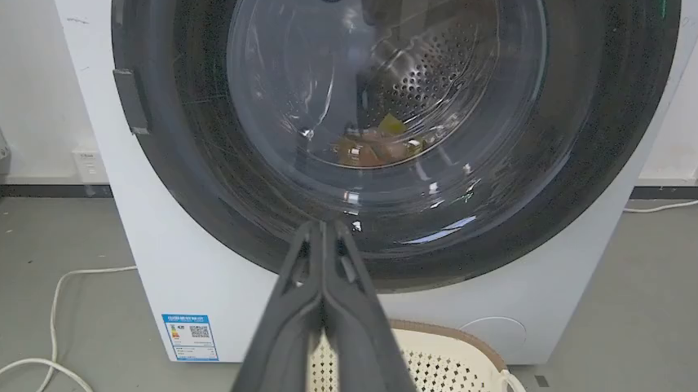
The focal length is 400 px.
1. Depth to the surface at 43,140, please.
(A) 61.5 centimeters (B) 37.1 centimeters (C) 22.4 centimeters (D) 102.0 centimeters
(D) 102.0 centimeters
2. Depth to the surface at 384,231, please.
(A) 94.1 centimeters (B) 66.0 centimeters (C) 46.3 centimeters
(C) 46.3 centimeters
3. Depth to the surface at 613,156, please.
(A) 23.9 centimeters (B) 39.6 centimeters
(B) 39.6 centimeters
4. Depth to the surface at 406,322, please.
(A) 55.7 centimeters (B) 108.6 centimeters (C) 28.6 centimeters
(A) 55.7 centimeters
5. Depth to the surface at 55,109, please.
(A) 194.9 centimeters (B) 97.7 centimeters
(B) 97.7 centimeters
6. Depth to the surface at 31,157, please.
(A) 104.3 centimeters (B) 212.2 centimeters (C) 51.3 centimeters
(A) 104.3 centimeters
